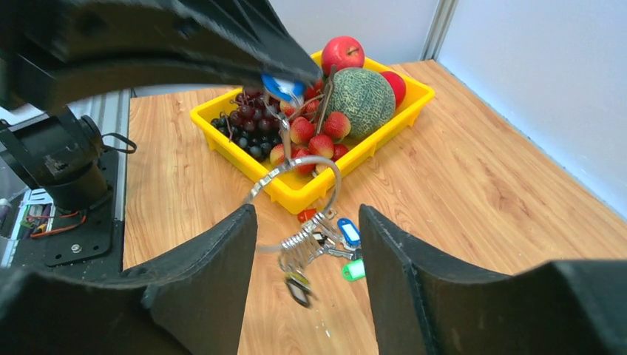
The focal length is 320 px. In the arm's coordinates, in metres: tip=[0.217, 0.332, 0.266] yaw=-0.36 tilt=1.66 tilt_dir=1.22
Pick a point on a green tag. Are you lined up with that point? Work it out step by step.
Green tag: at (353, 271)
Going straight down, the gripper lands: below the image
Gap right in the image ≈ 0.079 m
Gap up in the image ≈ 0.103 m
Image right, in the arm's axes = (cos(yaw), sin(yaw)) = (cos(-0.36), sin(-0.36)) = (0.936, -0.352)
Image up, in the arm's axes = (-sin(yaw), cos(yaw)) = (0.352, 0.936)
Move = gap right · image right + gap up · image up = 0.079 · (0.936, -0.352) + 0.103 · (0.352, 0.936) = (0.110, 0.069) m
Target = tip + move = (0.217, 0.332) + (0.110, 0.069) = (0.327, 0.401) m
Length of the move = √(0.110² + 0.069²) = 0.130 m
Lined up (within 0.02 m)? 0.130 ≥ 0.02, so no
